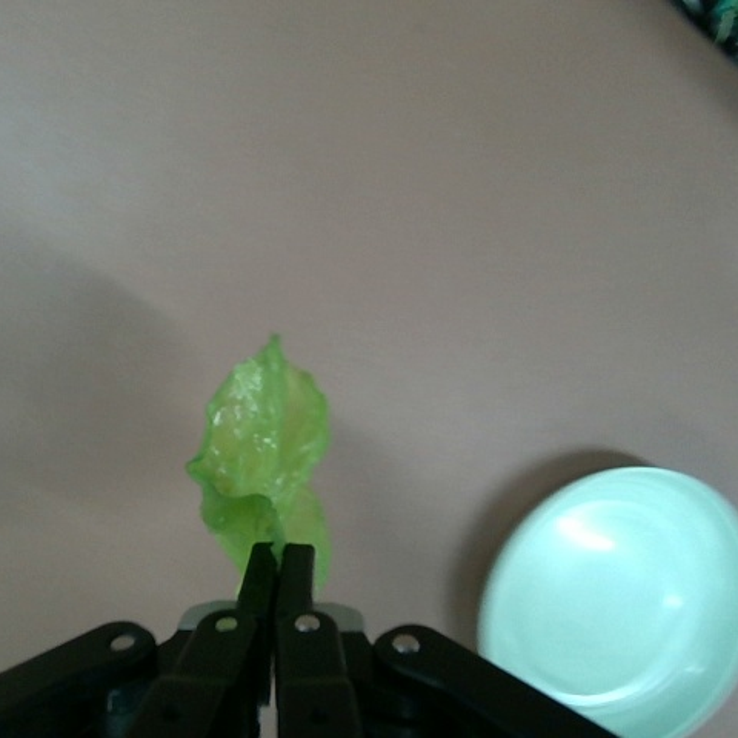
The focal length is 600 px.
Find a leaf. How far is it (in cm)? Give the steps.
Position in the image: (268, 437)
Edge pixels: (189, 462), (318, 460)
Apparent size = √((318 - 189)² + (462 - 460)²) = 129 px
Real size ≈ 3.4 cm
Distance = focal length × real size / apparent size = 600 × 3.4 / 129 = 15.8 cm
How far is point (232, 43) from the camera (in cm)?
33.5
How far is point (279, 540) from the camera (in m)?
0.155
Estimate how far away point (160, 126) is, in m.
0.332
